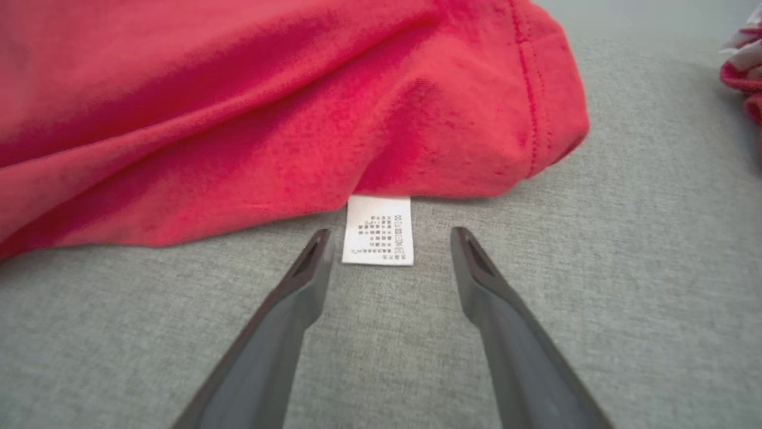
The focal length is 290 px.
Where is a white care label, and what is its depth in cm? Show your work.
Location: (378, 230)
Edges: (345, 230), (412, 232)
Span in pixels = sqrt((412 - 345)**2 + (232 - 230)**2) = 67 px
Real span ~ 2.6 cm
Distance = focal length * real span / span in pixels = 290 * 2.6 / 67 = 11.3 cm
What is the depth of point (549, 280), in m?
0.104
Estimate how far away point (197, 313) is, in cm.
10.2
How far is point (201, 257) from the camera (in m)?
0.112
